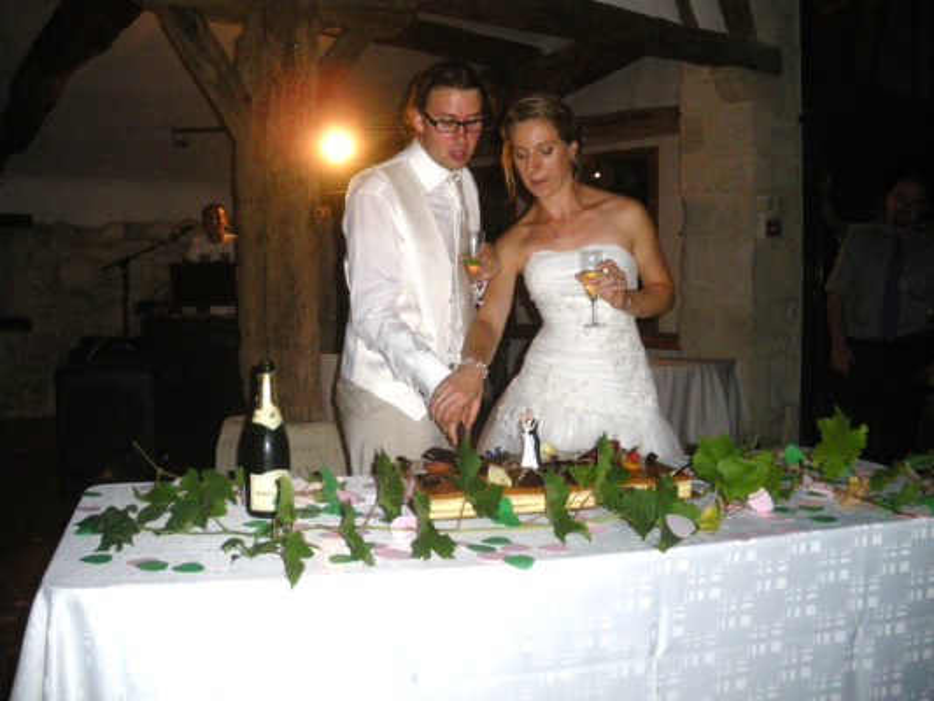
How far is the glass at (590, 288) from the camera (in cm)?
228.0
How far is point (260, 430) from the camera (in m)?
1.92
